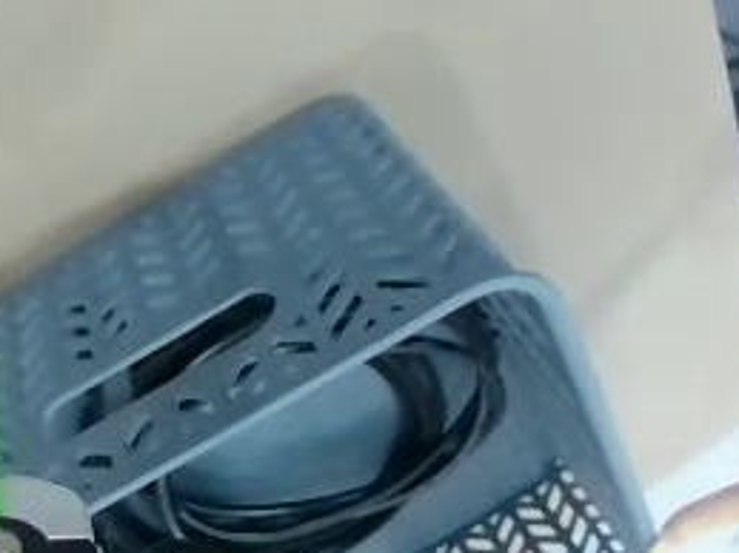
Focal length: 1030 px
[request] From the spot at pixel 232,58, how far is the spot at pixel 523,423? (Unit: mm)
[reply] 271 millimetres
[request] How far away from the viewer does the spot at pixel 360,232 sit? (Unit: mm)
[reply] 307 millimetres
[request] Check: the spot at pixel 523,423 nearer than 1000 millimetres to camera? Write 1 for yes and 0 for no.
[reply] 1
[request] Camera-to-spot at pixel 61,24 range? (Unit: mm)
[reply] 306 millimetres
